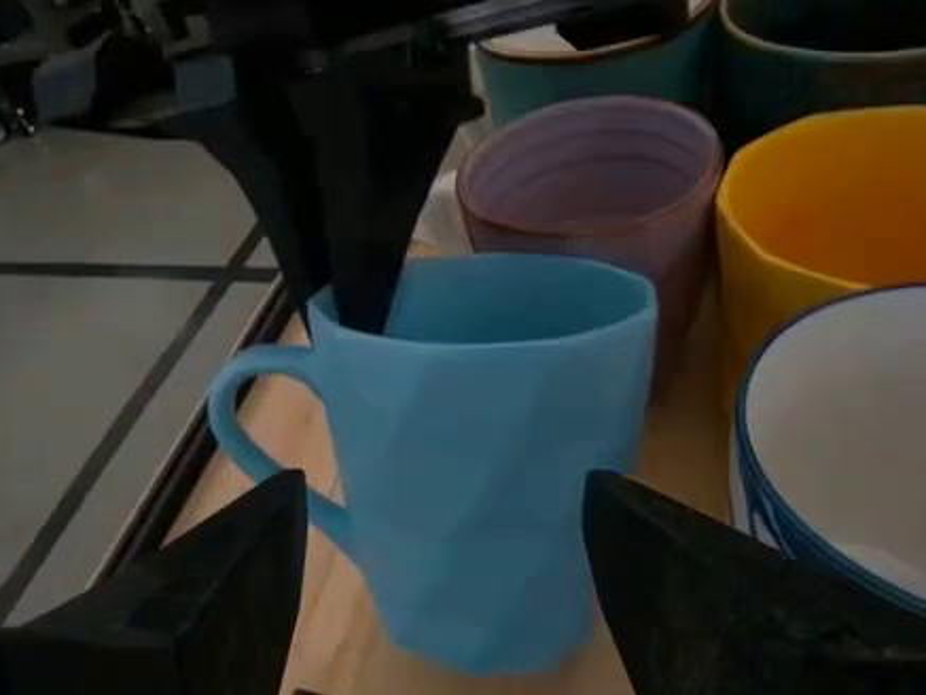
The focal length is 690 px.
<question>Is the yellow mug at (901, 193) to the gripper's left or to its right?</question>
<answer>right</answer>
<question>The dark mug at (821, 54) right of the gripper?</question>
<answer>yes</answer>
<question>How far to the side of the end effector does the blue mug at (482, 401) lie?</question>
<answer>0.008 m right</answer>
<question>After a 0.07 m push forward along its pointing axis, is the end effector still shy of the blue mug at (482, 401)?</question>
<answer>no</answer>
<question>How far past the fingertips, in the pointing direction, is the yellow mug at (901, 193)?</question>
<answer>0.133 m</answer>
<question>The yellow mug at (901, 193): how far above or below the gripper axis, as the wrist camera sees it?</question>
<answer>0.039 m up</answer>
